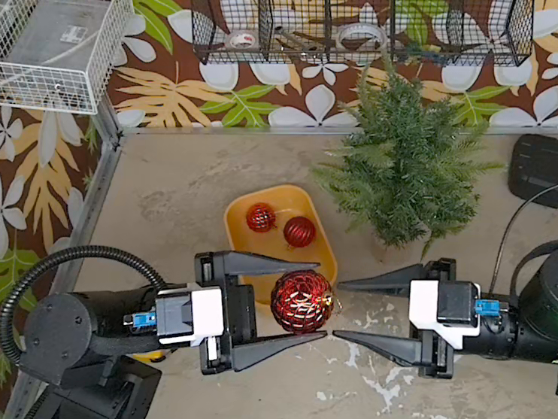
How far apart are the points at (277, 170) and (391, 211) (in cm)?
42.7
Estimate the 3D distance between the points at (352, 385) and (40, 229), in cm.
62.3
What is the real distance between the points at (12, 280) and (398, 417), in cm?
66.3
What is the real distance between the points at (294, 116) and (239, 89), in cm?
13.5
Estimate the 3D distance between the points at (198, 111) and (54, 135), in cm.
29.8
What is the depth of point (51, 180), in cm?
102.3
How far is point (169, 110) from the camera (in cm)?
122.8
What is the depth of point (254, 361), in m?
0.450
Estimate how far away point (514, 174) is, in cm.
109.9
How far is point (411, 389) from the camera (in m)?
0.877
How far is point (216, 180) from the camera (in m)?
1.148
